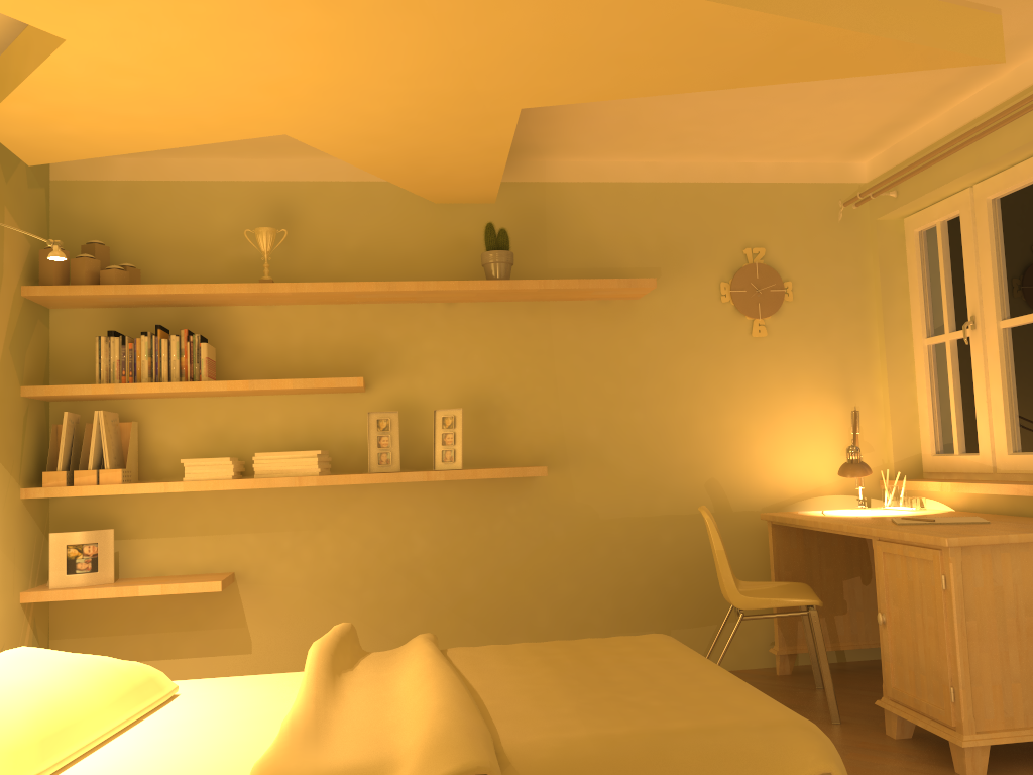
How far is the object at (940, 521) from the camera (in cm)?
325.7
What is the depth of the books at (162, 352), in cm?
374.2
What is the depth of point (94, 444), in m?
3.650
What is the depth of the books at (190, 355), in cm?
375.8
